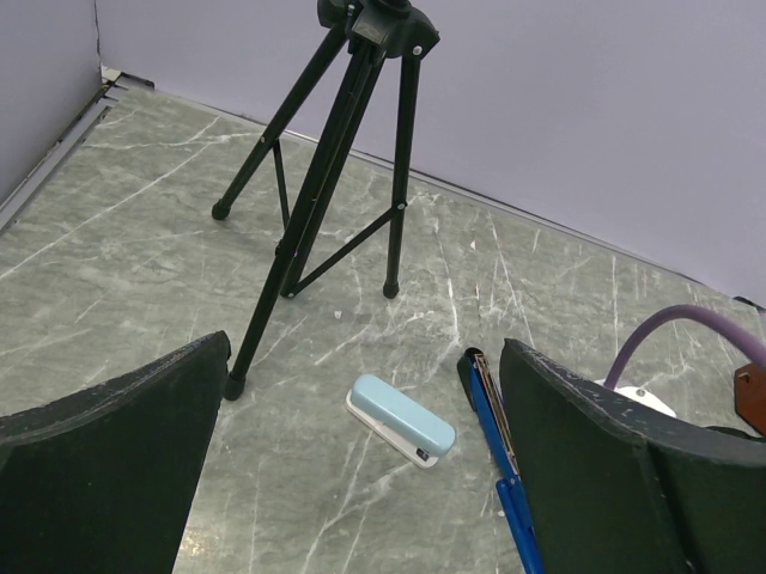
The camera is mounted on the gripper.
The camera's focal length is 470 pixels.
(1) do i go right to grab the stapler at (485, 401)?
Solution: yep
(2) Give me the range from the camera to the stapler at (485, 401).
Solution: It's about 48.9 cm away.
